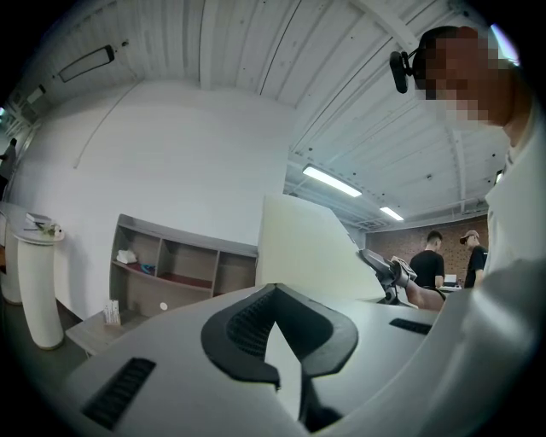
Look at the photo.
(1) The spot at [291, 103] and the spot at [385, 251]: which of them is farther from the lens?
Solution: the spot at [385, 251]
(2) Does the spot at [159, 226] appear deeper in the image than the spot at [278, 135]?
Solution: no
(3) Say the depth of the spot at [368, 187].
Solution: roughly 245.5 centimeters
